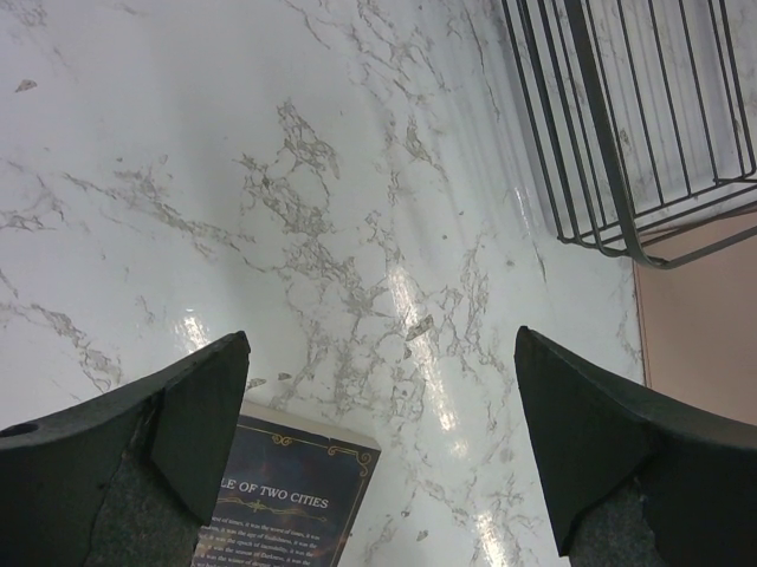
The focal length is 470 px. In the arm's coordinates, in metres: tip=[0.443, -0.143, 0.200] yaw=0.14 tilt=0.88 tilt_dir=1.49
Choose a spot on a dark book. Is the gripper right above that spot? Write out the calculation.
Dark book: at (298, 473)
Going straight down, the gripper lands at: (316, 304)
Offset right in the image ≈ -0.016 m
Offset up in the image ≈ -0.114 m
Image right, in the arm's axes = (cos(yaw), sin(yaw)) = (cos(0.14), sin(0.14)) = (0.990, 0.140)
Image up, in the arm's axes = (-sin(yaw), cos(yaw)) = (-0.140, 0.990)
Move = offset right × image right + offset up × image up = -0.016 × (0.990, 0.140) + (-0.114) × (-0.140, 0.990) = (0.000, -0.115) m
Goal = tip + move = (0.443, -0.143) + (0.000, -0.115) = (0.443, -0.258) m
Distance to move = √(0.000² + (-0.115)²) = 0.115 m
Lined up (within 0.02 m)? 0.115 ≥ 0.02, so no
